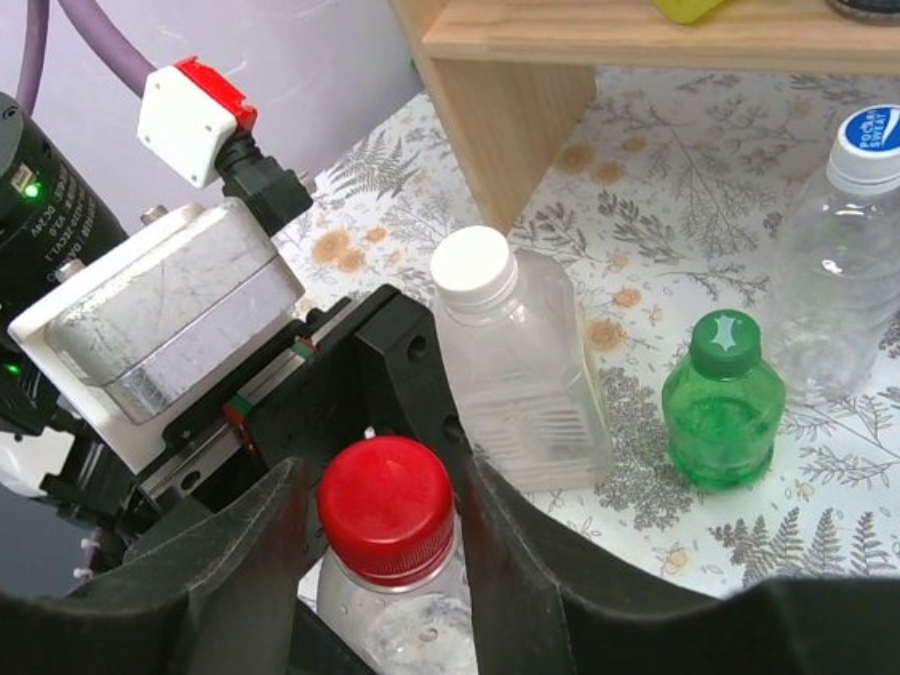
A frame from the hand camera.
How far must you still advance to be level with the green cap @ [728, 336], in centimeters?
The green cap @ [728, 336] is 13.0 centimeters ahead.
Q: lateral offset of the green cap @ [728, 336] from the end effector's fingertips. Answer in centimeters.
Just about 16.2 centimeters to the right.
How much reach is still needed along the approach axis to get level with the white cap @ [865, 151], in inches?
6.4 inches or so.
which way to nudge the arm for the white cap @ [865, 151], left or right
I'm going with right.
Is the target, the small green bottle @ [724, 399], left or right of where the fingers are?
Right for the small green bottle @ [724, 399].
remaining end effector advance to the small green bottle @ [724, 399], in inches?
About 4.8 inches, forward only.
